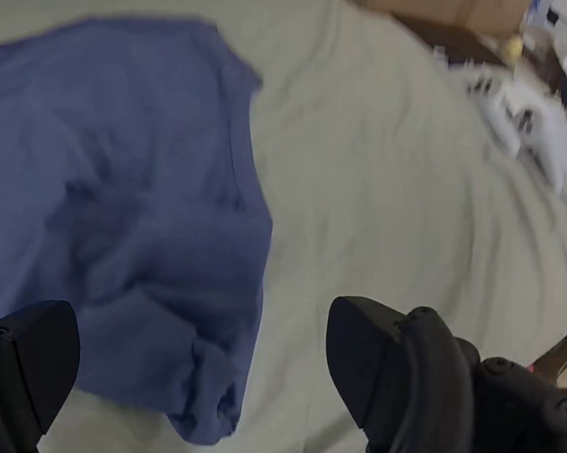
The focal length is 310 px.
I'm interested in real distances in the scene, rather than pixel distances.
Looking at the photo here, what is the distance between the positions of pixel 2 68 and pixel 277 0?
47.0 centimetres

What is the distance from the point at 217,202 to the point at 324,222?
0.282 ft

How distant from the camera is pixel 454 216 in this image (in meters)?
0.28

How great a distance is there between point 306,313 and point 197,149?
16.2 centimetres

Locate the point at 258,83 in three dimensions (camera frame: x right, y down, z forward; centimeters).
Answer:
(-2.2, -15.5, 31.3)

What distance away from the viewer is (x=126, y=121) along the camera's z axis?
26.3cm

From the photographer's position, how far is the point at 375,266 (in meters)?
0.24

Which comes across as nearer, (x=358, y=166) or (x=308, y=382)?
(x=308, y=382)

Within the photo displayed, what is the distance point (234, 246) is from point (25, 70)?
343 mm

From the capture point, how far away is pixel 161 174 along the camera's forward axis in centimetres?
24.2

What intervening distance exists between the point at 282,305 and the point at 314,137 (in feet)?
0.53

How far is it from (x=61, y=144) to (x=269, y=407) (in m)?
0.28

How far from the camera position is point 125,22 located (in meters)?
0.32

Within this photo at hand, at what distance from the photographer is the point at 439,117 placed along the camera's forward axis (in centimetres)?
34.9

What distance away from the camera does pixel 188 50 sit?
316 millimetres

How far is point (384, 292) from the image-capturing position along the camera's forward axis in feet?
0.75

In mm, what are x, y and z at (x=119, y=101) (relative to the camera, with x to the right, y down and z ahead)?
(-168, -129, 271)

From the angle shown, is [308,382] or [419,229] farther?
[419,229]

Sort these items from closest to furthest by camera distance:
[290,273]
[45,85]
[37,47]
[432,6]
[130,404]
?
[130,404]
[290,273]
[45,85]
[37,47]
[432,6]

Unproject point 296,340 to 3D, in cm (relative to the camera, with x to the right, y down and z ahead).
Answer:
(1.1, 7.5, 20.0)

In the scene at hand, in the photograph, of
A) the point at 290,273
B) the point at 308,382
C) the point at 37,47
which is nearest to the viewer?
the point at 308,382

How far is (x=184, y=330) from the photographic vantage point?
0.570 feet

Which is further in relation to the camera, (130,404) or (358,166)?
(358,166)
